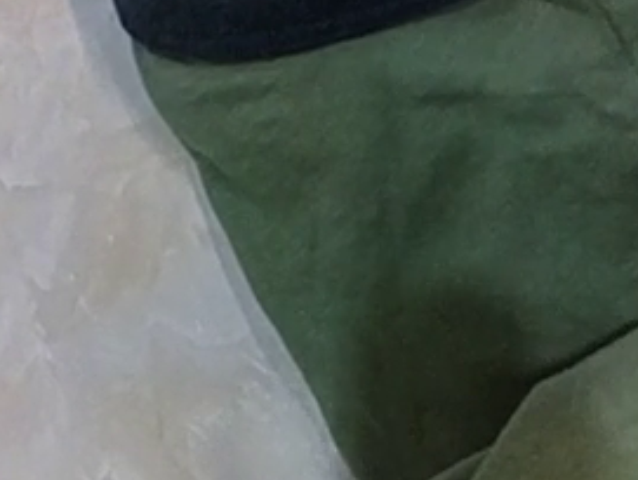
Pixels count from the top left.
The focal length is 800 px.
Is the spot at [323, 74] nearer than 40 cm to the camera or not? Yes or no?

Yes.

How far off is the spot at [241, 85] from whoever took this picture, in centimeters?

16.9 cm.

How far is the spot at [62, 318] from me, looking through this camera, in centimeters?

19.0 cm.

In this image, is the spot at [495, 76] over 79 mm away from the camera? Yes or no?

Yes.

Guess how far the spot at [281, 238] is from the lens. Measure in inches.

6.9 in.

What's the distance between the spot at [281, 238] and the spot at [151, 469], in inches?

2.6 in.

